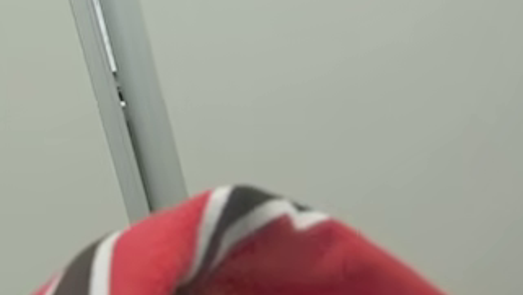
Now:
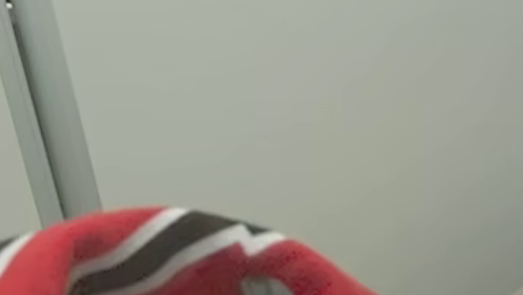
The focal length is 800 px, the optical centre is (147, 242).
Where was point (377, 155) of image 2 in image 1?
[487, 235]
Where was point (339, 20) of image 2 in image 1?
[445, 100]
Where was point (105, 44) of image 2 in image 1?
[214, 135]
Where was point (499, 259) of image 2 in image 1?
out of view
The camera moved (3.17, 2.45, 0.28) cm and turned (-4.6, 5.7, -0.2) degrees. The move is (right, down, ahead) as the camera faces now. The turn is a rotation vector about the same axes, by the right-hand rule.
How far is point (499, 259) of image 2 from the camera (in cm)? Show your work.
In image 1: out of view, so can't triangulate
Depth ≈ 135.6 cm
